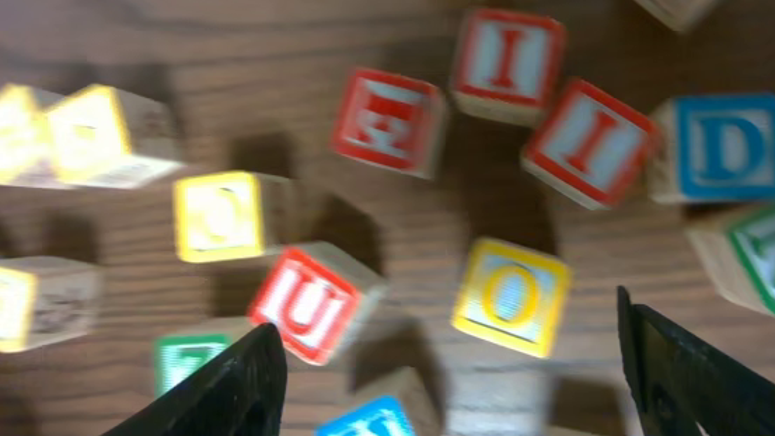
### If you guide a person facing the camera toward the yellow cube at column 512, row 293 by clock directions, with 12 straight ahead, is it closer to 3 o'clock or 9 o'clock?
9 o'clock

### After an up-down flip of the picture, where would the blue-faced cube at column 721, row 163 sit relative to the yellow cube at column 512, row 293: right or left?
right

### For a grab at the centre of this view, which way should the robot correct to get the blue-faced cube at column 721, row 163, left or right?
right

